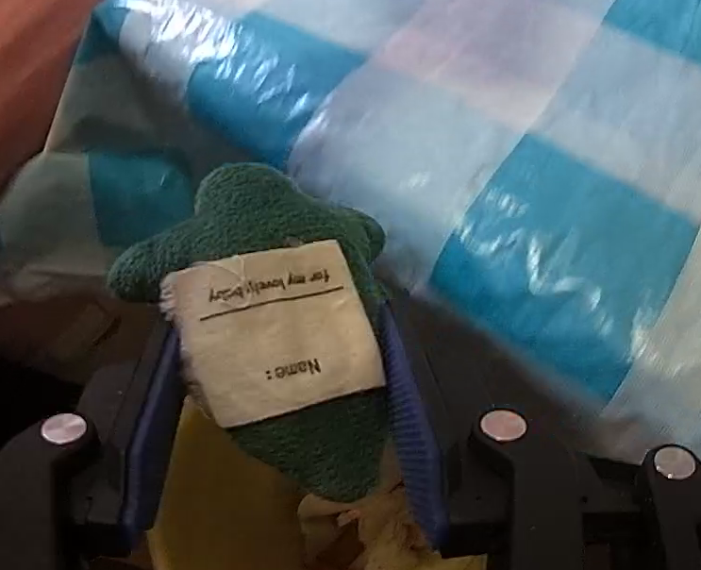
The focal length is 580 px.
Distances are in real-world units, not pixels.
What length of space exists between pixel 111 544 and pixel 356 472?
0.185ft

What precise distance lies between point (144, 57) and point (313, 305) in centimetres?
15.2

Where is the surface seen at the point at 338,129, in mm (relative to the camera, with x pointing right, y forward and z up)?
(-3, 166, 45)

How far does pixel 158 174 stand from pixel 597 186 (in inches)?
8.62

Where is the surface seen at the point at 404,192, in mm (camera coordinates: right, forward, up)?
(15, 154, 24)

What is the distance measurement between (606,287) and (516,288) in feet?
0.07

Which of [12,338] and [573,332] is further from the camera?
[12,338]

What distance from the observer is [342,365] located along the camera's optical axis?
0.11 m

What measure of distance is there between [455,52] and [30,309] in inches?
11.76

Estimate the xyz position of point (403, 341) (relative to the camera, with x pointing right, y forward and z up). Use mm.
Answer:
(10, 106, -10)

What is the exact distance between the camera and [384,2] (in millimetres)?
187

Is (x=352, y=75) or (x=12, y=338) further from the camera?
(x=12, y=338)

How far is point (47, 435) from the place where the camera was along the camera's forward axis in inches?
2.96

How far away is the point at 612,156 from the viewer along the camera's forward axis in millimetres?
146

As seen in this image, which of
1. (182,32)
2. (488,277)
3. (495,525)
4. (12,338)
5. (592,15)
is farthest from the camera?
(12,338)

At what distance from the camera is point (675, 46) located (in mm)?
156

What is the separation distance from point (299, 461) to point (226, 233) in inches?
1.91

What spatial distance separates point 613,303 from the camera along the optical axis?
12.9 centimetres

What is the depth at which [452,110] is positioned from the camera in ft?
0.53

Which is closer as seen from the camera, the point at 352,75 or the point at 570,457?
the point at 570,457

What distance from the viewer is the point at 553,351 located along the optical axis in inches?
5.21

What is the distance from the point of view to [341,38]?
183 millimetres

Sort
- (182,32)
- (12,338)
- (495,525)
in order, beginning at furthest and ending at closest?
(12,338)
(182,32)
(495,525)
